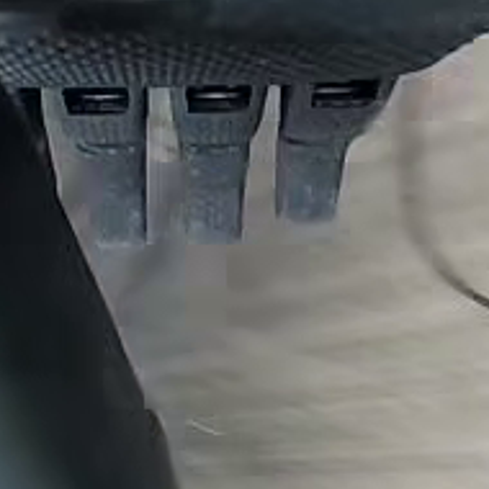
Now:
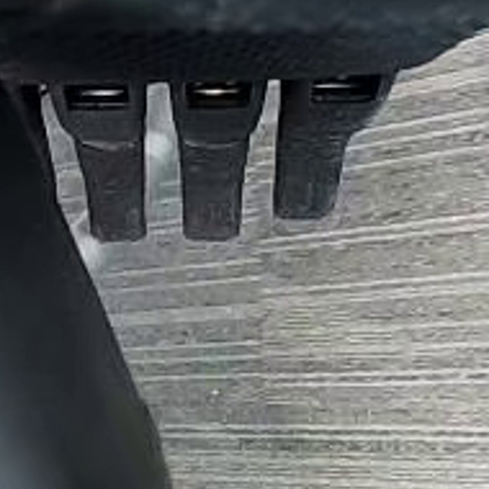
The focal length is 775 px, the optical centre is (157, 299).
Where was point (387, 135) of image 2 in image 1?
hidden
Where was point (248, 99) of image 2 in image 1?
on the gripper
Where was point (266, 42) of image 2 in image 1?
on the gripper
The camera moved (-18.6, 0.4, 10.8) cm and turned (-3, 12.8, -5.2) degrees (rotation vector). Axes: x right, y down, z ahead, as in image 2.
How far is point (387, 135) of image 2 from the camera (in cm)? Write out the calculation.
In image 1: hidden, so can't triangulate
Estimated depth ≈ 59.4 cm
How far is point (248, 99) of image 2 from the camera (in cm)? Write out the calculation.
In image 1: it moves with the camera, so can't triangulate
Estimated depth ≈ 12.5 cm
